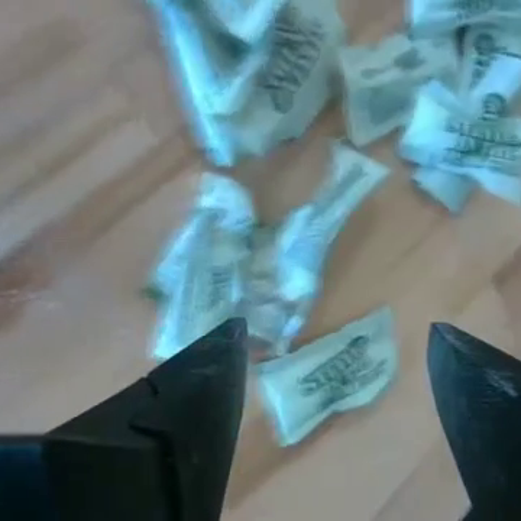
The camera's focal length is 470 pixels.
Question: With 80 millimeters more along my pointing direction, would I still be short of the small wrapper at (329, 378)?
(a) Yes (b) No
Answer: b

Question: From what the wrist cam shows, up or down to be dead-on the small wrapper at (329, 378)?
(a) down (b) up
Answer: a

